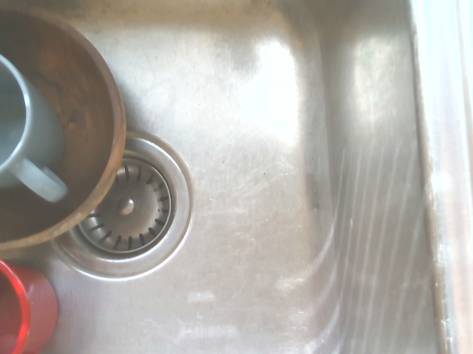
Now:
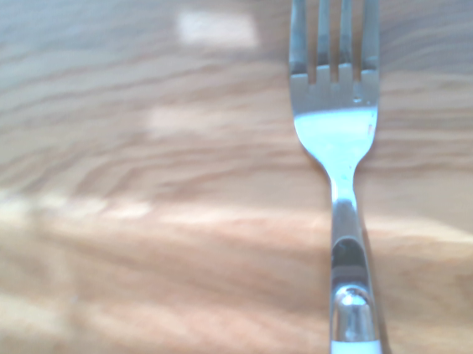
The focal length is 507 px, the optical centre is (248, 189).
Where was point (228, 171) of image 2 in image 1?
out of view
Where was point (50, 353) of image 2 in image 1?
out of view
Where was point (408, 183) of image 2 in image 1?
out of view
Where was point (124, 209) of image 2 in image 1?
out of view
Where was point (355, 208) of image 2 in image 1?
out of view
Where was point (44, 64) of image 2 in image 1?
out of view
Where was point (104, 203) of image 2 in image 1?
out of view
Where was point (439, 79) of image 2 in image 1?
out of view
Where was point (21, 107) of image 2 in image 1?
out of view
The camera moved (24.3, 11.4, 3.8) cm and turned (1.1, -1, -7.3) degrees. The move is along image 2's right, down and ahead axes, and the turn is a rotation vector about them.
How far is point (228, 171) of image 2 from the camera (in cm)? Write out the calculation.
Same point in image 1: out of view, so can't triangulate
Depth by eye ≈ 15.1 cm
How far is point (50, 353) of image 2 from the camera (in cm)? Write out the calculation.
Same point in image 1: out of view, so can't triangulate
Depth by eye ≈ 14.9 cm
